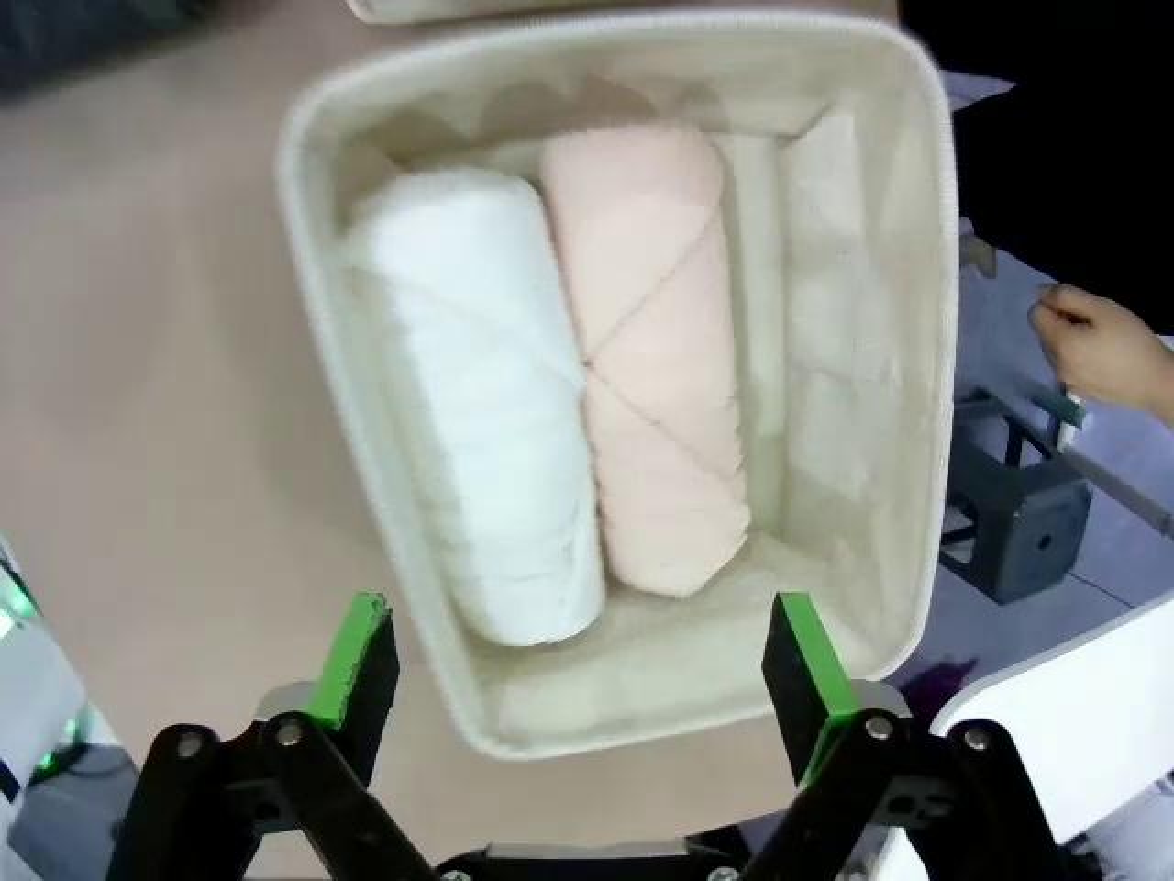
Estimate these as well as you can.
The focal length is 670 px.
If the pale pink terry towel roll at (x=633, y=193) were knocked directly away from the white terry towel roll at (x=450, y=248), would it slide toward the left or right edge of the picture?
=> Right.
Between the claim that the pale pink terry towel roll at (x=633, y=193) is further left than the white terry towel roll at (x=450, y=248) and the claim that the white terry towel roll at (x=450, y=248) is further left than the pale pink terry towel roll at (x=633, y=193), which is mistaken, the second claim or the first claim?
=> The first claim.
